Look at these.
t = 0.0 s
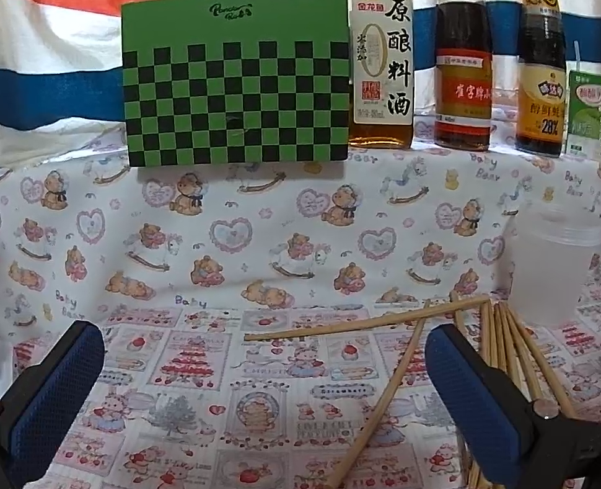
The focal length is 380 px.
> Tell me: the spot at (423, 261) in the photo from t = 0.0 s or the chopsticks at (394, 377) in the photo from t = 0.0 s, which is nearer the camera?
The chopsticks at (394, 377) in the photo from t = 0.0 s is the nearer one.
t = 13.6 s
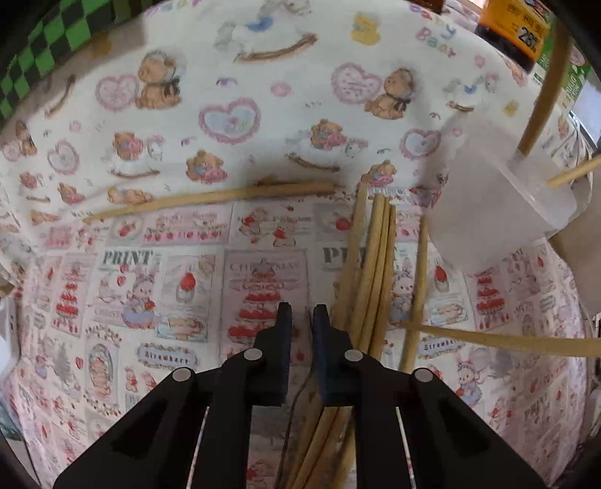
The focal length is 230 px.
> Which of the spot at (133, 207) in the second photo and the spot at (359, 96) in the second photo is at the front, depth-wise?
The spot at (359, 96) in the second photo, it seems.
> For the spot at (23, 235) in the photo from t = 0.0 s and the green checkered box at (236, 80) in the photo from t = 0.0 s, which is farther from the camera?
That's the spot at (23, 235) in the photo from t = 0.0 s.
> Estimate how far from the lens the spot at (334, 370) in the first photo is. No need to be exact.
28 centimeters, roughly.
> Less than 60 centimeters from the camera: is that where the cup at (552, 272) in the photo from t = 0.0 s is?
Yes
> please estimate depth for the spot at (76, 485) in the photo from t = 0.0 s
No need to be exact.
I'd say 15 centimeters.
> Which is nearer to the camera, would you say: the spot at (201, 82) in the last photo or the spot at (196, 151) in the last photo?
The spot at (201, 82) in the last photo is the nearer one.
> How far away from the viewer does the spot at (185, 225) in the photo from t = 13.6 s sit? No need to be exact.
Its depth is about 15 centimeters.
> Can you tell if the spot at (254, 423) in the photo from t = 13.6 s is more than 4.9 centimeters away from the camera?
Yes
